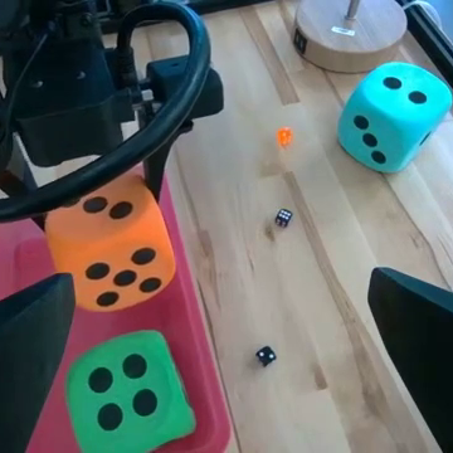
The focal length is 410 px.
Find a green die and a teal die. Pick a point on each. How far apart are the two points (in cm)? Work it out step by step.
Green die: pixel (128, 399), depth ≈ 28.2 cm
Teal die: pixel (393, 116), depth ≈ 38.7 cm
Offset across the image ≈ 32.4 cm
Depth offset = 38.7 - 28.2 = 10.5 cm
Straight-line distance = sqrt(offset across the image^2 + depth offset^2) = sqrt(32.4^2 + 10.5^2) = 34.1 cm
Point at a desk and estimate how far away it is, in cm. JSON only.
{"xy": [346, 316], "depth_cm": 37.8}
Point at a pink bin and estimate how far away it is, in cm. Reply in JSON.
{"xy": [0, 269], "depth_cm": 41.5}
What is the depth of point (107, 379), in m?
0.29
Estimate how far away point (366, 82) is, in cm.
40.8
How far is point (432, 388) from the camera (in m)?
0.08
